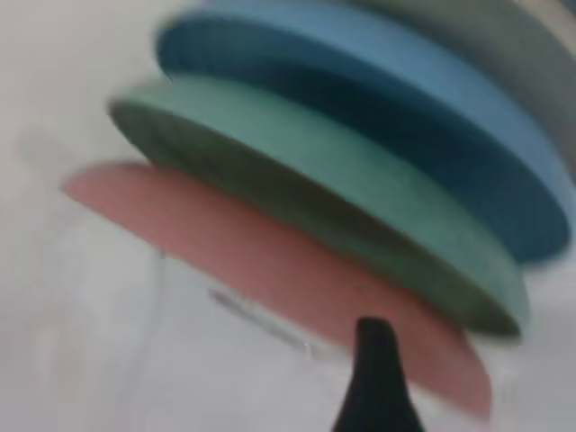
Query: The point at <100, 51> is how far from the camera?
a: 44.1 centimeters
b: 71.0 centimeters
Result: a
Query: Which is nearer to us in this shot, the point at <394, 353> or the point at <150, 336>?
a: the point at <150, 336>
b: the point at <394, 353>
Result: b
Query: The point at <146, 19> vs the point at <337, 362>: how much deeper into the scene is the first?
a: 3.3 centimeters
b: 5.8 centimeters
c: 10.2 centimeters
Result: c
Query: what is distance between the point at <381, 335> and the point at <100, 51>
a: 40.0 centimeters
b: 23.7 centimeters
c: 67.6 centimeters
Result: a
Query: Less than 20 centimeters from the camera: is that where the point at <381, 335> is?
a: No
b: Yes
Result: b
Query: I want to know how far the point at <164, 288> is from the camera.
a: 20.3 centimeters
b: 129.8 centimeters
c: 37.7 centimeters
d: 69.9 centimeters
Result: c
